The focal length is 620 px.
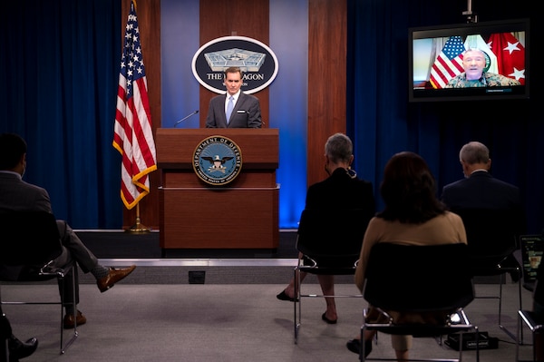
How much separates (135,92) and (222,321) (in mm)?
3672

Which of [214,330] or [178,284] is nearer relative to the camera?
[214,330]

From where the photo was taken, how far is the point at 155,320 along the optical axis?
428cm

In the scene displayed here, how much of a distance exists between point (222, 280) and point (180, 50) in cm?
347

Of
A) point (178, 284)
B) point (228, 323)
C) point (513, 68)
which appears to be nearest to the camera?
point (228, 323)

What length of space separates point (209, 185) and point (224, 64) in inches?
106

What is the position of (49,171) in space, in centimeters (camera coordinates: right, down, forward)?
(-275, -12, 762)

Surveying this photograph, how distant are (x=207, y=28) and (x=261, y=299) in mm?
4035

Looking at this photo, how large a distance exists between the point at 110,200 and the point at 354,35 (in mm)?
3637

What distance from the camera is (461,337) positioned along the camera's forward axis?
277 centimetres

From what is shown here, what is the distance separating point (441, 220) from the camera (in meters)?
2.49

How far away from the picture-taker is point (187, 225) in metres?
5.40

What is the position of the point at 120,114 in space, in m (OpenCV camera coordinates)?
(-1.75, -0.76, 7.11)

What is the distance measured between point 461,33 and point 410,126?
1.29 metres

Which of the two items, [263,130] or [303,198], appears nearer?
[263,130]

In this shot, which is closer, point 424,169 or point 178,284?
point 424,169

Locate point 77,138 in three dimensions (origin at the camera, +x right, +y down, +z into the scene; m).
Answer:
(-2.39, -0.52, 7.57)

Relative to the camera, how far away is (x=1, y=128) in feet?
24.8

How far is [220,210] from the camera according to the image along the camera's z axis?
5.38 meters

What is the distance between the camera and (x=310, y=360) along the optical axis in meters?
3.46

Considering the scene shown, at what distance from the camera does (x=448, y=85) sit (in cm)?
691

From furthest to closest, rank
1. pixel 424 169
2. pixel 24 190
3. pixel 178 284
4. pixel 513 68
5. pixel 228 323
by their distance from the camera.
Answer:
pixel 513 68
pixel 178 284
pixel 228 323
pixel 24 190
pixel 424 169

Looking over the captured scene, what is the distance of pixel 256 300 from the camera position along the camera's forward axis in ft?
15.8
